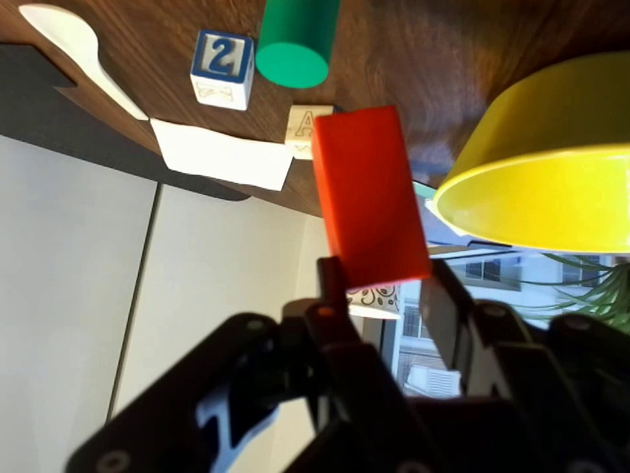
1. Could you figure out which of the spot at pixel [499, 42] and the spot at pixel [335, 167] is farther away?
the spot at pixel [499, 42]
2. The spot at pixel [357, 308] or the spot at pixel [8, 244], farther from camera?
the spot at pixel [8, 244]
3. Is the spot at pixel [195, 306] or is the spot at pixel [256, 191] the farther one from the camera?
the spot at pixel [195, 306]
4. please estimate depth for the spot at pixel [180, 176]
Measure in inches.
roughly 60.3 in
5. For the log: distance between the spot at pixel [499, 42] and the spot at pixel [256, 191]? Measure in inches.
roughly 13.5 in
